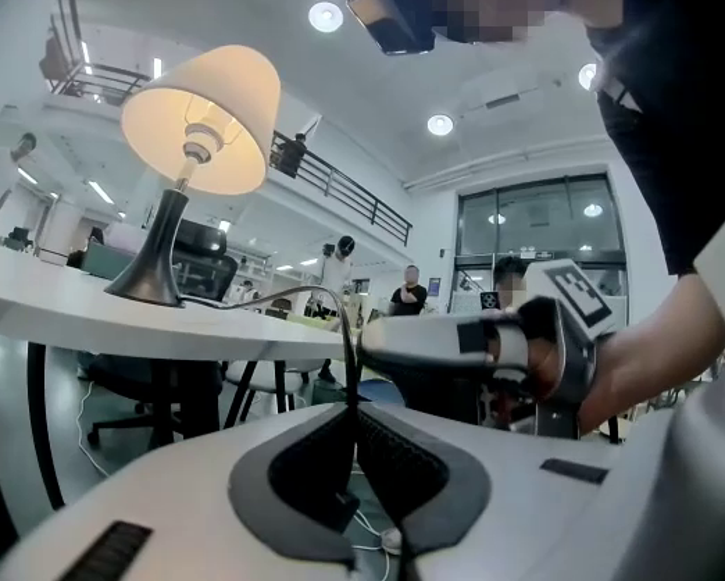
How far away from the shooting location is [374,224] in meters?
4.55

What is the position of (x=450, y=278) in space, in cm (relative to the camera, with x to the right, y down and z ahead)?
(195.2, -27.3, 448.6)

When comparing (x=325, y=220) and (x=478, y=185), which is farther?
(x=478, y=185)

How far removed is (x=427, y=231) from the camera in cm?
507.8

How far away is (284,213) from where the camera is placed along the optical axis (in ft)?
11.05

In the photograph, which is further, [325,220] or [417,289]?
[325,220]

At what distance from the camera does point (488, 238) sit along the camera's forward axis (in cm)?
430.9

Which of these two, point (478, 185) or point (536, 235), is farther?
point (478, 185)

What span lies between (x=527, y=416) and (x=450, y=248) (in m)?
4.96

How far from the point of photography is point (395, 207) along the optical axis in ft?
16.80

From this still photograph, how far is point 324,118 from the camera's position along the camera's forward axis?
3.90m

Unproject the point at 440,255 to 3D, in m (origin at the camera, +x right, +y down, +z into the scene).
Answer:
(1.811, -0.827, 4.701)

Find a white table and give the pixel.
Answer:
(31,300)

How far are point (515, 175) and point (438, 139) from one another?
190.1 cm

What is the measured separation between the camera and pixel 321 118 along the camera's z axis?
386.8 cm

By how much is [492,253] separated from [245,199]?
4917mm

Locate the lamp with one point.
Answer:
[200, 99]

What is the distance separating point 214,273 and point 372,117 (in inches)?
190.10

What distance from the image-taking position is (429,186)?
5.07 metres
